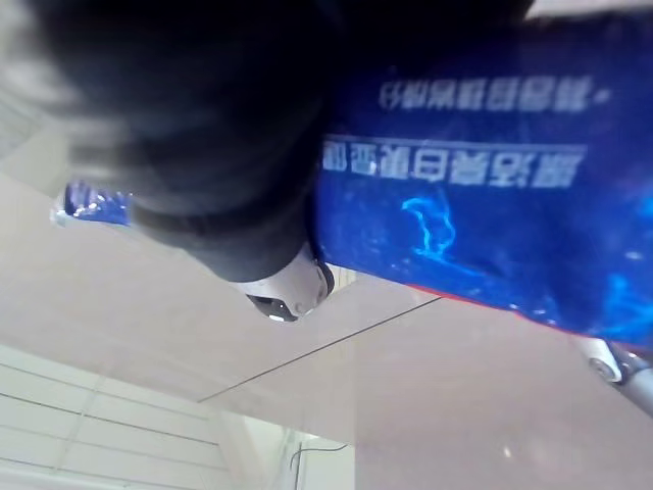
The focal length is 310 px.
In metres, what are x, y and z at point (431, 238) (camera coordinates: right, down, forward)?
(0.028, -0.004, 0.077)

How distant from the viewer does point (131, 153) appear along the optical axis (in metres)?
0.064

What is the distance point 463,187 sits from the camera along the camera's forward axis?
0.069m

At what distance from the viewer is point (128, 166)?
6.7 cm

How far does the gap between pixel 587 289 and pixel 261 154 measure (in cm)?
7.9

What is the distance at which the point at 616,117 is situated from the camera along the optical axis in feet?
0.146

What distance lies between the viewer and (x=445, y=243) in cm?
7.6

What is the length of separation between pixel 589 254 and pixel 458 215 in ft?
0.098

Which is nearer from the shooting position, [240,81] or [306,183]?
[240,81]

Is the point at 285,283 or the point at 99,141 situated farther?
the point at 285,283

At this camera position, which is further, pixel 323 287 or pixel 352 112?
pixel 323 287

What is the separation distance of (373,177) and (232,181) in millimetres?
33

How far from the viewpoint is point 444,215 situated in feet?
0.238

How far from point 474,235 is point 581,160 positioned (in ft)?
0.080

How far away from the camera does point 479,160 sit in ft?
0.223

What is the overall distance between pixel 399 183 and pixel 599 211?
41mm

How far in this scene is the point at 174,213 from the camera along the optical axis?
7.7 cm

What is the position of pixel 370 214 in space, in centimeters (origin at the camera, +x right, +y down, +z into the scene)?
(1.4, -1.1, 8.2)

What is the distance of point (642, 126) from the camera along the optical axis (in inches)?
1.71

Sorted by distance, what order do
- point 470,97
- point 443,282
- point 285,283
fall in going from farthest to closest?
point 285,283 > point 443,282 > point 470,97

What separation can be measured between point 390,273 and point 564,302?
0.136 ft

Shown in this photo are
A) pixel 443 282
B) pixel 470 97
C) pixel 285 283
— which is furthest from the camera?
pixel 285 283

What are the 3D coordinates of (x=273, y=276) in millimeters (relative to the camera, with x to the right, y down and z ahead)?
(-15, 7, 105)
